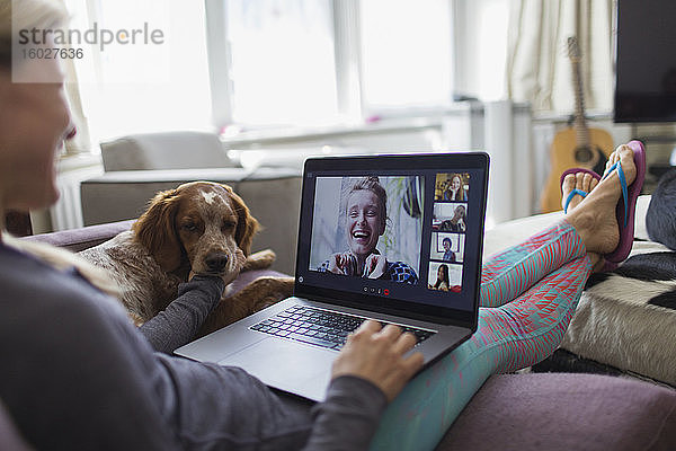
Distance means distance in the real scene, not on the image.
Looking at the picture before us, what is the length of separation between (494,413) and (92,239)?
99 centimetres

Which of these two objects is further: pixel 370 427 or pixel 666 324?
pixel 666 324

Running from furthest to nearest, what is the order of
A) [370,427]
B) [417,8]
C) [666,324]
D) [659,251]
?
[417,8] → [659,251] → [666,324] → [370,427]

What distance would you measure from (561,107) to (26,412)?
4.11m

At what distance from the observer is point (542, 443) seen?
0.69m

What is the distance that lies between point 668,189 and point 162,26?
2.76 metres

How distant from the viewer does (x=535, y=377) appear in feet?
2.74

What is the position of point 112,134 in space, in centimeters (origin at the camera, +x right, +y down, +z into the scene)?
(-118, -48, 297)

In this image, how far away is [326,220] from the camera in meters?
1.02

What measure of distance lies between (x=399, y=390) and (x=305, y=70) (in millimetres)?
3744

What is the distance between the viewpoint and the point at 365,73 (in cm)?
450

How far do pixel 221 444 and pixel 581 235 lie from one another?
3.29 feet

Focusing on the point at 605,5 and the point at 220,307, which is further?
the point at 605,5

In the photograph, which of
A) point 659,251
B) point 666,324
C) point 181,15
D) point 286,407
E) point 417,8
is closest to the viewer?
point 286,407

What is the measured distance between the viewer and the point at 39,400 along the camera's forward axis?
46 cm

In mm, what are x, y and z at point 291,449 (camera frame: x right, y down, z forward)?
(-52, 248, 630)

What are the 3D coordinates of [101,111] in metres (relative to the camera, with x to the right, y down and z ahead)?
(-1.21, -0.59, 2.92)

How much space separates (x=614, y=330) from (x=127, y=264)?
101 centimetres

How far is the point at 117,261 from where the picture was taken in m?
1.18

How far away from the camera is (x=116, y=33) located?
9.37 feet

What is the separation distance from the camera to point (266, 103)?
3.95 m

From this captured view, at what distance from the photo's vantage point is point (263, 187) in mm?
1765

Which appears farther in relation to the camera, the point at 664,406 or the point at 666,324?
the point at 666,324
